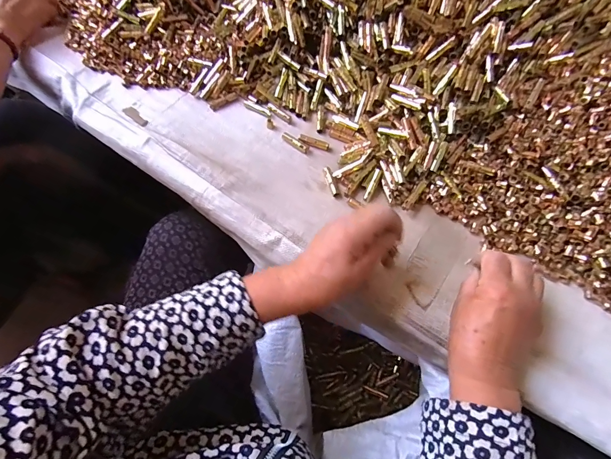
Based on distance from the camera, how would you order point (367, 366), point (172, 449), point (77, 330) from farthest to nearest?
1. point (367, 366)
2. point (172, 449)
3. point (77, 330)

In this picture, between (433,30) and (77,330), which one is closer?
(77,330)

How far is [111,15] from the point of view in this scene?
0.49 m

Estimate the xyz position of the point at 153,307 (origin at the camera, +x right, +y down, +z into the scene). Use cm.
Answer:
(-13.2, 6.7, 30.5)

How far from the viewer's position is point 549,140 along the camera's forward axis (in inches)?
15.32

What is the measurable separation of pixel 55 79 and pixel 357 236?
484mm

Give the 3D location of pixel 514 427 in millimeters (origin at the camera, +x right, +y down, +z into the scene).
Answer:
(161, 152, 270)

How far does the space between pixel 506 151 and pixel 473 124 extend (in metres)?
0.05

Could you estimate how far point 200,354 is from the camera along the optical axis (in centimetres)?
29.3

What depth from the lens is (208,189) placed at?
1.359 feet

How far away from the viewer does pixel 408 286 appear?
1.196ft

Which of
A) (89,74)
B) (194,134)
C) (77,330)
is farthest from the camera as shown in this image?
(89,74)

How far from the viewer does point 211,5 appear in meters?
0.52

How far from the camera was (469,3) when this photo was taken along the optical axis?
425mm

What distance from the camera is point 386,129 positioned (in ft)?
1.37

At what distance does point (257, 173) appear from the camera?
425 millimetres

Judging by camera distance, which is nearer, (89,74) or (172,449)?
(172,449)

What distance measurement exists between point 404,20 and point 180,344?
0.45 m

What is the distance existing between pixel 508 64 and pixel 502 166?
128mm

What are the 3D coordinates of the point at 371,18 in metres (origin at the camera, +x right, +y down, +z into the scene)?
(0.084, -0.267, 0.445)

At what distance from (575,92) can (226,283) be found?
0.42 metres

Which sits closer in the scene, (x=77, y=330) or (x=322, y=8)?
(x=77, y=330)

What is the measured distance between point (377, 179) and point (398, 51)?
6.55 inches
